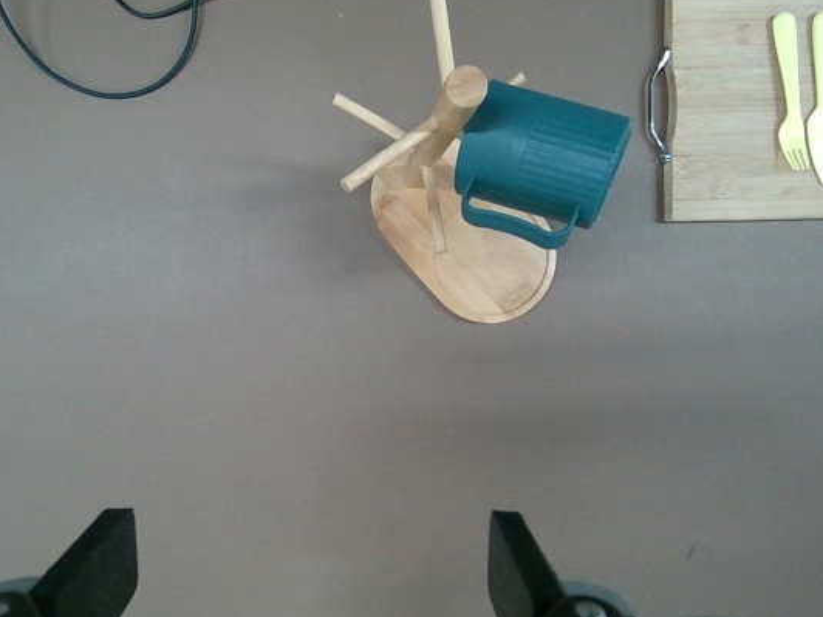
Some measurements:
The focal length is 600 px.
Q: If the right half of the photo were blacked out, could you still see the wooden cutting board near [727, 173]?
A: No.
Q: In the picture, is moving to the wooden cutting board near [727, 173] from the centre a move away from or towards the left edge?
A: Away from.
